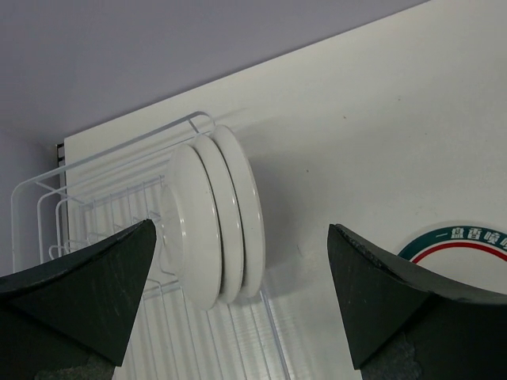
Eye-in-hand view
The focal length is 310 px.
| the plate near x=243, y=181 forward separation from the fingertips along the gripper's axis | 4.2 inches |
| the rack near x=180, y=340 fingertip range | 14.1 inches |
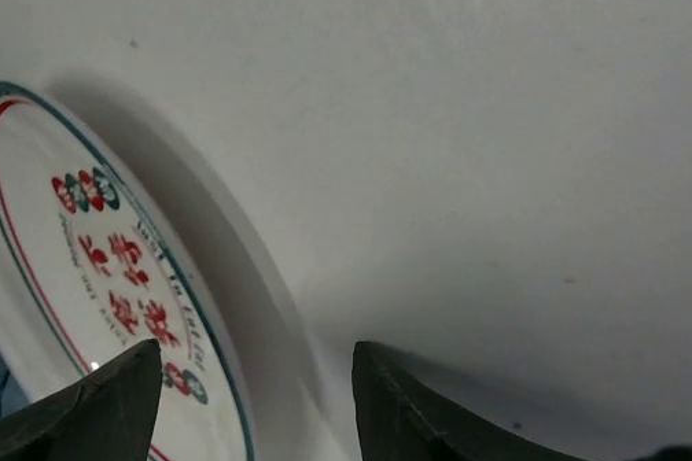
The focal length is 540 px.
| the red-character plate near x=113, y=279 forward separation from the fingertips along the gripper's axis | 3.4 inches |
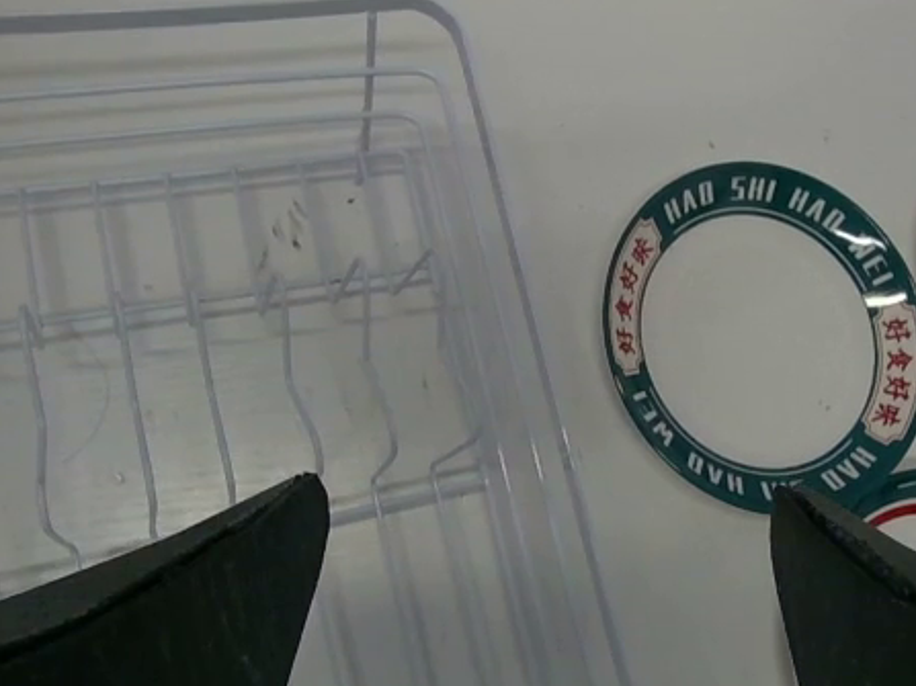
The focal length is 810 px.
| the rack near x=222, y=273 forward separation from the fingertips along the gripper's axis | 8.3 inches |
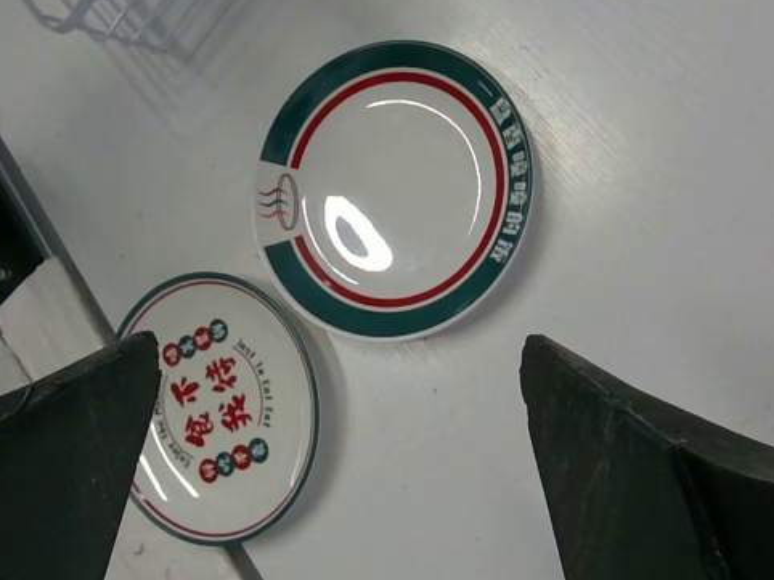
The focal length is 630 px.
| the plate near x=395, y=183 forward separation from the fingertips along the gripper's axis | 9.6 inches |
